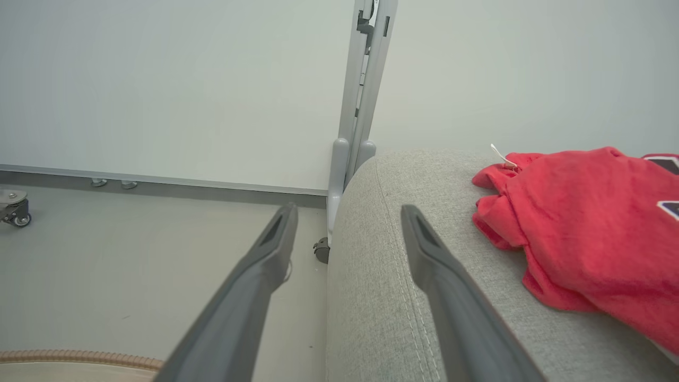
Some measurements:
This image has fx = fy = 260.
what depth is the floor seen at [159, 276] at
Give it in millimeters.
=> 534 millimeters
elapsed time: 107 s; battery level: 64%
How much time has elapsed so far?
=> 107 seconds
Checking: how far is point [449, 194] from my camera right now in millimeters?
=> 270 millimeters
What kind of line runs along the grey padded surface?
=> A stitched seam
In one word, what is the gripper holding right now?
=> Nothing
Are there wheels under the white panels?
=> Yes, small dark casters
